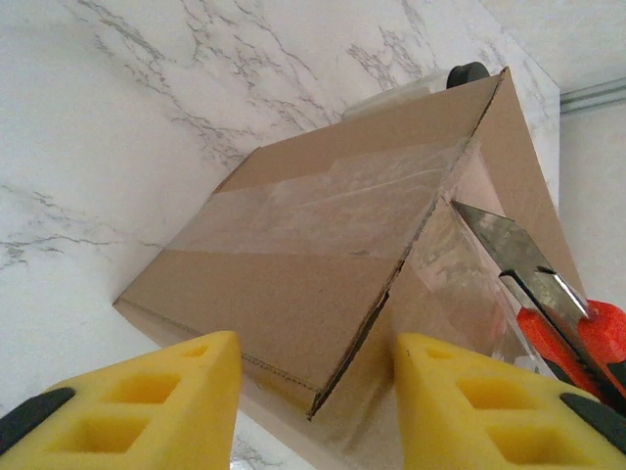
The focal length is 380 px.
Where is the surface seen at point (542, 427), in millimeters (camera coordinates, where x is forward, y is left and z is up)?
(57, -35, -29)

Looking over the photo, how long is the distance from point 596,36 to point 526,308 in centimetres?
63.2

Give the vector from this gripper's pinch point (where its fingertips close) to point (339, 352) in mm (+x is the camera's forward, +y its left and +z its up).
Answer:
(-10, -5, 3)

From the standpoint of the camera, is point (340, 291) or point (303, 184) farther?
point (303, 184)

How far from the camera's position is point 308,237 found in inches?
5.03

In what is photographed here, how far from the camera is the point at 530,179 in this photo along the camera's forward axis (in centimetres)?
14.6

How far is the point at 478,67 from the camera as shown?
249mm

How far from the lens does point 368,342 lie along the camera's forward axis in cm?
8.8

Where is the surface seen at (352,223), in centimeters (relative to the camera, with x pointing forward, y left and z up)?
(11.8, -1.3, 0.3)

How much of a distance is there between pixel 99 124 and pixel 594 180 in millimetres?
803

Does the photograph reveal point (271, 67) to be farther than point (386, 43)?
No

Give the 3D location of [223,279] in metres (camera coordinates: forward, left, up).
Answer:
(0.143, 0.033, -0.017)

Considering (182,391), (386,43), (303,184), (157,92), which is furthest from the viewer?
(386,43)

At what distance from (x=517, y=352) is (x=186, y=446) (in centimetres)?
12.2

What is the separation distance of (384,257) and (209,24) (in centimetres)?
21.3

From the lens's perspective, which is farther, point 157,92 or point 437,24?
point 437,24

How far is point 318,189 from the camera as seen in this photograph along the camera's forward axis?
15.0 cm

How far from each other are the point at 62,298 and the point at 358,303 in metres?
0.162

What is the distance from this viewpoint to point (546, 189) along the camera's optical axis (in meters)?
0.157

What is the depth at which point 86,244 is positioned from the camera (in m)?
0.192

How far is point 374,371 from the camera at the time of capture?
0.294 feet

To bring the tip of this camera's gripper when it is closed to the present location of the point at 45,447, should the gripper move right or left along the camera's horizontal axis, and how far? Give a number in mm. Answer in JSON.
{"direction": "left", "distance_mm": 37}

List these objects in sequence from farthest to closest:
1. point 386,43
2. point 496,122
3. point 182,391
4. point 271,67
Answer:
point 386,43 → point 271,67 → point 496,122 → point 182,391

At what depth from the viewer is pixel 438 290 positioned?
105 mm

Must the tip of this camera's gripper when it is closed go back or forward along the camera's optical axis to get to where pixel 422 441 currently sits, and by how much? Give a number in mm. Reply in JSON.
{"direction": "back", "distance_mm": 25}

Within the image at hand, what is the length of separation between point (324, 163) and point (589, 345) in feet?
0.366

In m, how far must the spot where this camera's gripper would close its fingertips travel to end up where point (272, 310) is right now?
0.021
